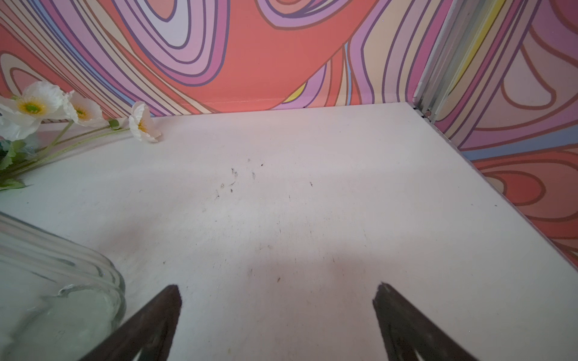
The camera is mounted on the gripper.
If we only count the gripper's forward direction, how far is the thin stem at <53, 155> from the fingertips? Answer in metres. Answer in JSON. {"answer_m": 0.233}
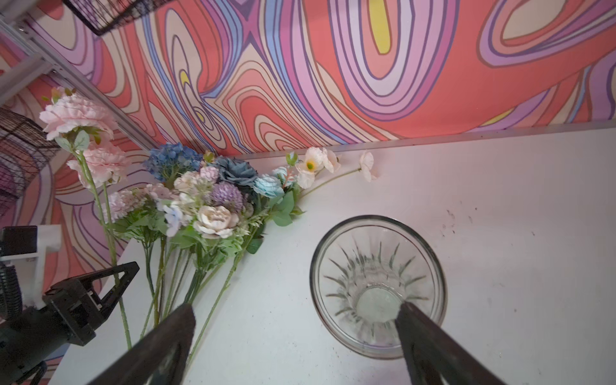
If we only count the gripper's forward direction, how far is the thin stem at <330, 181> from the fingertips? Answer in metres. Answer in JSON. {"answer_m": 0.389}
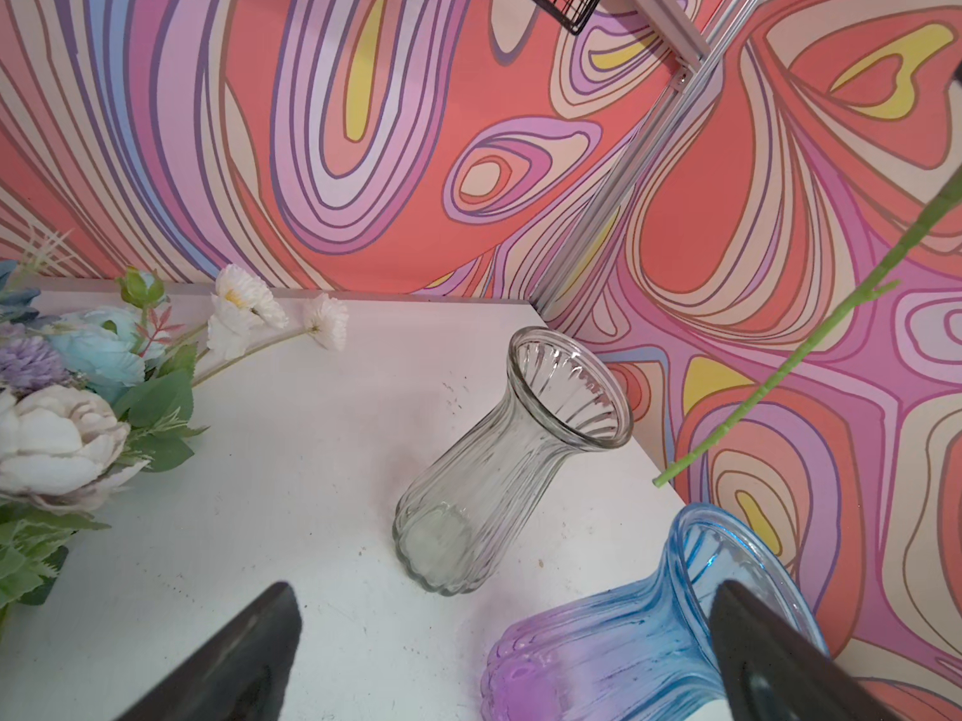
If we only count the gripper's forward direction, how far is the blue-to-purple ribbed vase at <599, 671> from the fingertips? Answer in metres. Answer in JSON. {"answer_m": 0.087}
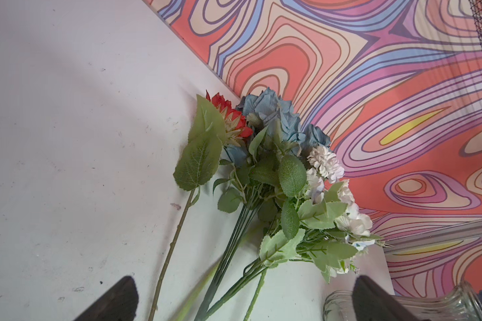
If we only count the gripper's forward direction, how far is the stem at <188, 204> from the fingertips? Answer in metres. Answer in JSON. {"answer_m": 0.161}
